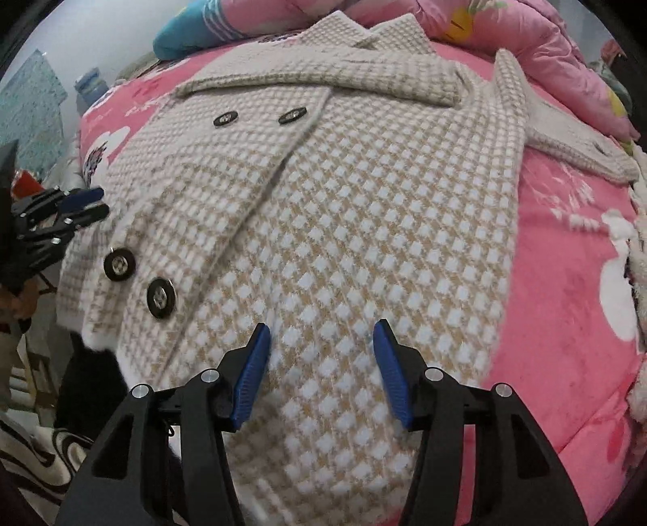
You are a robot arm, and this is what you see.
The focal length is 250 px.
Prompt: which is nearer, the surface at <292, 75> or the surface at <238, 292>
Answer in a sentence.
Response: It's the surface at <238, 292>.

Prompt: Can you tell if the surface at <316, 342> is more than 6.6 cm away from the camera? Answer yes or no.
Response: yes

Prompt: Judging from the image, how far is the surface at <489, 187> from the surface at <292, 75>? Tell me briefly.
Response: Around 21.1 cm, point to point.

